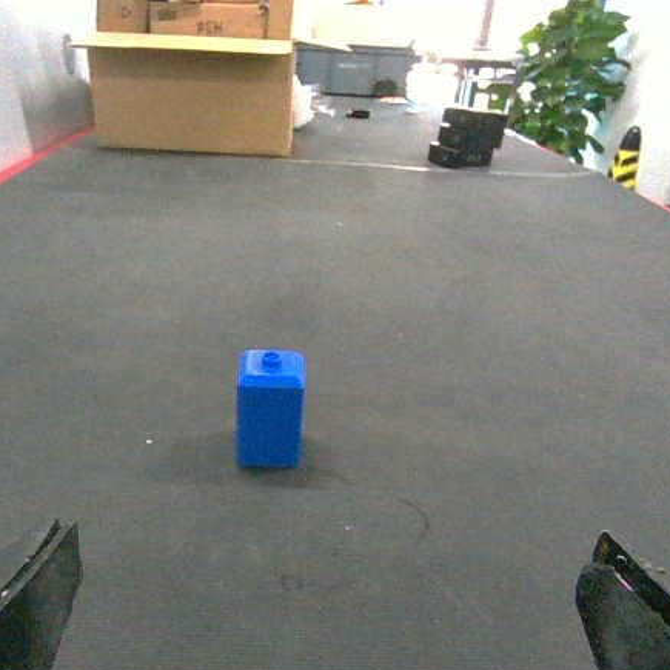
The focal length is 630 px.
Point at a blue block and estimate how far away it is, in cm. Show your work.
Position in the image: (273, 410)
Edge pixels: (271, 350), (271, 467)
Size in the image = 467 - 350 = 117 px
Physical size ≈ 8.4 cm
Distance from the camera = focal length * physical size / size in the image = 630 * 8.4 / 117 = 45.2 cm
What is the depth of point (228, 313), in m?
0.690
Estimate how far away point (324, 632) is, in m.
0.334
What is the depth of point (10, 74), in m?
1.293
